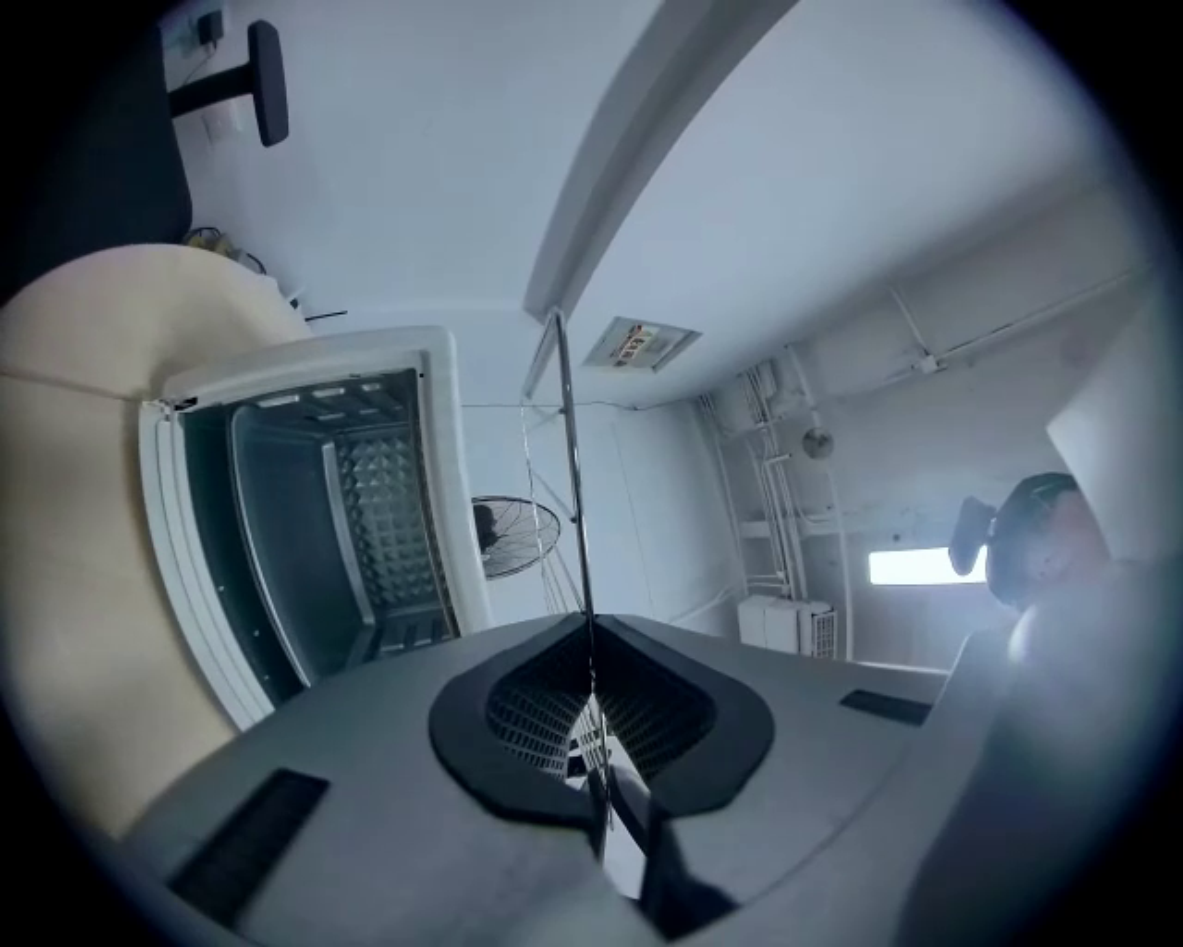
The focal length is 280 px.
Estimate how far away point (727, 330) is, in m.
1.391
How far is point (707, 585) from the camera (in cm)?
217.1
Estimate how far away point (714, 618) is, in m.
2.133
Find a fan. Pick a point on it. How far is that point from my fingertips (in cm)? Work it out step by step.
Where the fingertips would meet: pixel (614, 597), depth ≈ 11.0 cm
Fan: pixel (511, 533), depth ≈ 130.7 cm
Ahead = object depth - fingertip depth = 130.7 - 11.0 = 119.7 cm
Right of the fingertips ≈ -41.7 cm
Down from the fingertips ≈ 25.7 cm
Straight-line distance = √(ahead² + right² + down²) = √(119.7² + (-41.7)² + 25.7²) = 129.3 cm
